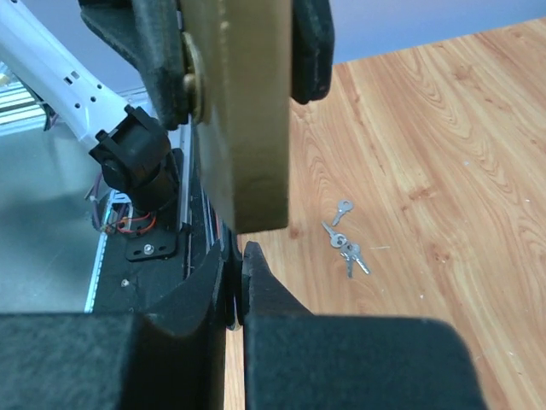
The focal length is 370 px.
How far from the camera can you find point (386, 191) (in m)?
0.487

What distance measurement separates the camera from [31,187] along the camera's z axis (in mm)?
600

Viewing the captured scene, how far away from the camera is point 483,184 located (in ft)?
1.549

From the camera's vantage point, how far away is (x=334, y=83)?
25.30 inches

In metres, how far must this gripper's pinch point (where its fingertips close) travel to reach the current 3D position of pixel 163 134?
0.332

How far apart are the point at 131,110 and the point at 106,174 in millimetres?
84

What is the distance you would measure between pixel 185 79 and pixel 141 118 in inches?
15.71

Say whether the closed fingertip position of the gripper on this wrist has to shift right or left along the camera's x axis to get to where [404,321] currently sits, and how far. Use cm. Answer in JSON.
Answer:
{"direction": "right", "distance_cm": 2.6}

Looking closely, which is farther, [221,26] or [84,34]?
[84,34]

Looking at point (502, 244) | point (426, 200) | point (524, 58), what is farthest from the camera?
point (524, 58)

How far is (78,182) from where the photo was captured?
23.20 inches

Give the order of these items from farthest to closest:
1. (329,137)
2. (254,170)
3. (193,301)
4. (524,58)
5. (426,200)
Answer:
(524,58) → (329,137) → (426,200) → (193,301) → (254,170)

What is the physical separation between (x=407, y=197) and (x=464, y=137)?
13.5 cm

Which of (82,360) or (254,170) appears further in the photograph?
(254,170)

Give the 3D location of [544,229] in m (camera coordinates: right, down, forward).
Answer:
(0.304, 0.027, 0.424)

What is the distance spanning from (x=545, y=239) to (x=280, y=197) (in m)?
0.463

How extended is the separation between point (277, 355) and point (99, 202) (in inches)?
23.18

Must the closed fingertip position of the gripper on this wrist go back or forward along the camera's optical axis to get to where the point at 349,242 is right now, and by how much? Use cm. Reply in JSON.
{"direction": "forward", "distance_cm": 30.2}

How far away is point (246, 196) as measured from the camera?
63 mm

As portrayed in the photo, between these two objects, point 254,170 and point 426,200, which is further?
point 426,200

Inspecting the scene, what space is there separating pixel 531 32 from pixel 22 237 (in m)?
0.892

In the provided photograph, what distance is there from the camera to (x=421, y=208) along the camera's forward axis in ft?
1.522

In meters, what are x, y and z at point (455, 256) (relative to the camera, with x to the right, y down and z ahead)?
(0.204, 0.058, 0.419)

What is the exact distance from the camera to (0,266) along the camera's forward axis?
1.662ft

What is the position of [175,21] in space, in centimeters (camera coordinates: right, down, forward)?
(-1.6, -3.0, 5.9)

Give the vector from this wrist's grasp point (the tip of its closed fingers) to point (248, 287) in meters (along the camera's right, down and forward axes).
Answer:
(0.007, 0.003, -0.053)

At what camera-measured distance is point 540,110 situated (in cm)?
53.0
